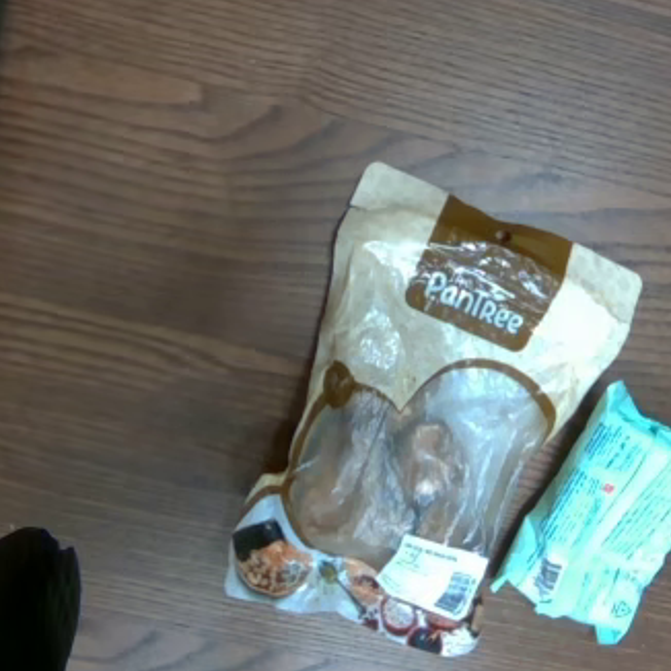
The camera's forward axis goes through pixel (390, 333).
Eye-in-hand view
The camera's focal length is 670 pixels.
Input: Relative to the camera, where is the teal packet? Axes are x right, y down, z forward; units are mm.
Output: 123, 75, 335
